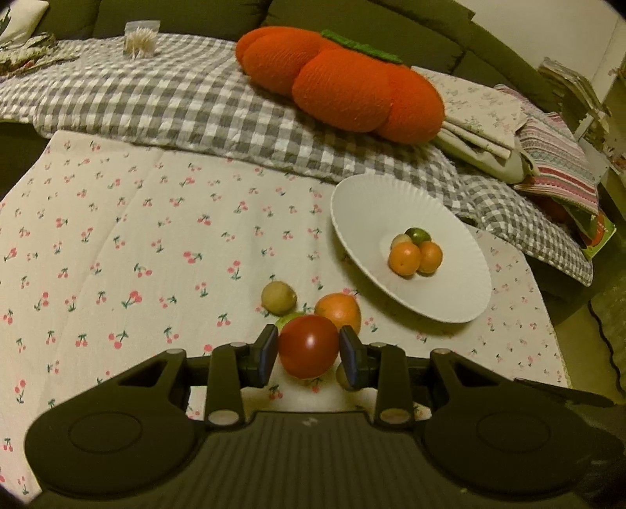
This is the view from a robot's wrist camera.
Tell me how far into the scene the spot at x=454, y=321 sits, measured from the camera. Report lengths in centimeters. 24 centimeters
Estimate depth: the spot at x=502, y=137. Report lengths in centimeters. 48 centimeters
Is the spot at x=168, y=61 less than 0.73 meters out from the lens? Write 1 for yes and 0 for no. 1
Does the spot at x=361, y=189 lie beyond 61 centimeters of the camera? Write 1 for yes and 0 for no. 0
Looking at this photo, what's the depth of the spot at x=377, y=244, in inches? 13 inches
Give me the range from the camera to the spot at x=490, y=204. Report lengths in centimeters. 47 centimeters
